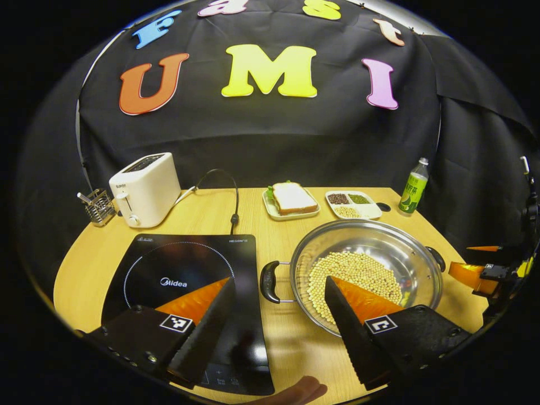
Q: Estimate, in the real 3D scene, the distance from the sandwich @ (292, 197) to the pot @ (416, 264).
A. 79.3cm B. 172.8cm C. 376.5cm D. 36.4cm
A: D
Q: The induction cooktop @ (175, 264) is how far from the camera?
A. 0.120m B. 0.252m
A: B
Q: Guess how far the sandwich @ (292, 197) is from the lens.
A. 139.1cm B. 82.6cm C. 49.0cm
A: C
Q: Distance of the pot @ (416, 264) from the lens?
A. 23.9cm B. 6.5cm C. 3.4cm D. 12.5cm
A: A
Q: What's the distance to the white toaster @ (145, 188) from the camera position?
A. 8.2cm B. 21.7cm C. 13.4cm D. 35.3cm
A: D
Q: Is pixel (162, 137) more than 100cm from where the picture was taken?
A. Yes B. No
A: B
